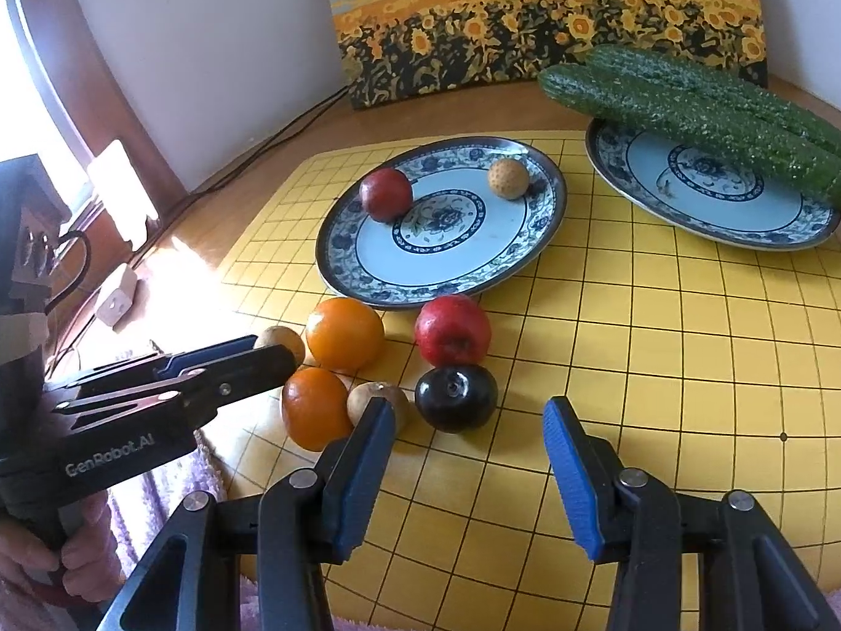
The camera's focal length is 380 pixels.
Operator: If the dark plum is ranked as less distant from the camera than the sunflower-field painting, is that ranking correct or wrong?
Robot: correct
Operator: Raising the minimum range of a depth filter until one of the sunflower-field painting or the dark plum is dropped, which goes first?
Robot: the dark plum
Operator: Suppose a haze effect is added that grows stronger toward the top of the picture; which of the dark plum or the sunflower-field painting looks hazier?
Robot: the sunflower-field painting
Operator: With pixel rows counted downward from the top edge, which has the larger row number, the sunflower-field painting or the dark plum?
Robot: the dark plum
